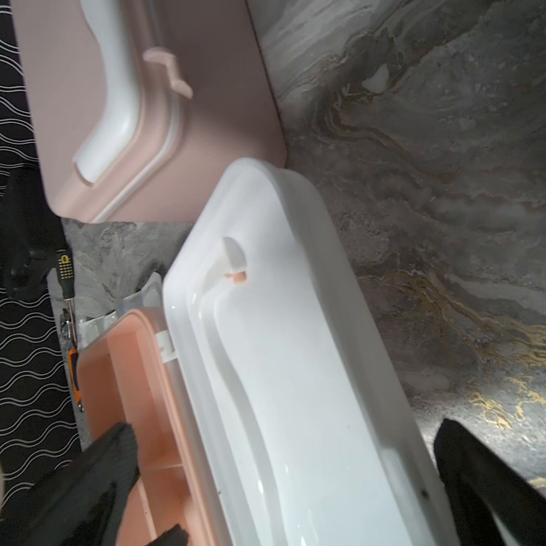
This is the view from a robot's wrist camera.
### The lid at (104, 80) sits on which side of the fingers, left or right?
left

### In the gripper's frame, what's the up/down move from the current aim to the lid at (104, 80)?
up 9.9 cm

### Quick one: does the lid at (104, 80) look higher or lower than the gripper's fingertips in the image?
higher

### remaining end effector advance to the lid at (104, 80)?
14.1 cm

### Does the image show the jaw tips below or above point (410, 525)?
above

